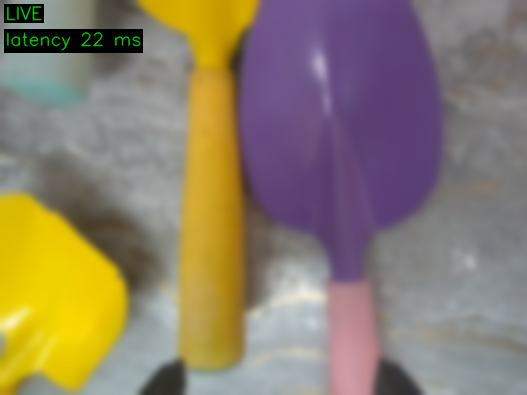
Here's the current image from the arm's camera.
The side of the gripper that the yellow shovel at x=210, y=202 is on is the left.
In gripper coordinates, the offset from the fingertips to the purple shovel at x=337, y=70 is 1.8cm to the right, 6.8cm up and 6.2cm forward.
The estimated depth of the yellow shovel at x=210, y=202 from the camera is 12.4cm.
